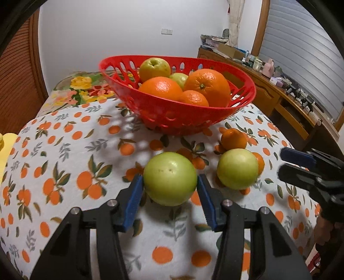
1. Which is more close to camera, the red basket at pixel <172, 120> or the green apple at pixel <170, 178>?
The green apple is closer to the camera.
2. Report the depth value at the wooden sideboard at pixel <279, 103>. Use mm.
Roughly 875 millimetres.
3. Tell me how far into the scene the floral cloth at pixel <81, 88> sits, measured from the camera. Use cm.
80.2 centimetres or so.
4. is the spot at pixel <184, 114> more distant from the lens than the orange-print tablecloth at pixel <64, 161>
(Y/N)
N.
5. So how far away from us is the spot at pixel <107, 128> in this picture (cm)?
Looks like 20.4 centimetres.
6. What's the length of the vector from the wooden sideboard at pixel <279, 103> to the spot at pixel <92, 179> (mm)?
Straight line: 1397 millimetres.
